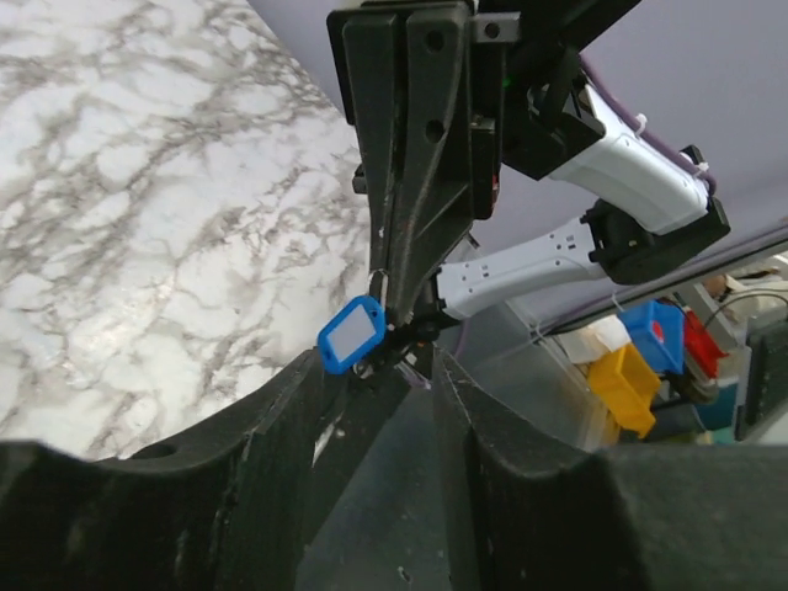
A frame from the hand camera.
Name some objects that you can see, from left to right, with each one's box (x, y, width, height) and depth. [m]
- yellow plastic bin: [587, 344, 74, 94], 0.968 m
- blue plastic bin: [619, 302, 66, 72], 1.072 m
- red plastic bin: [685, 310, 43, 69], 1.339 m

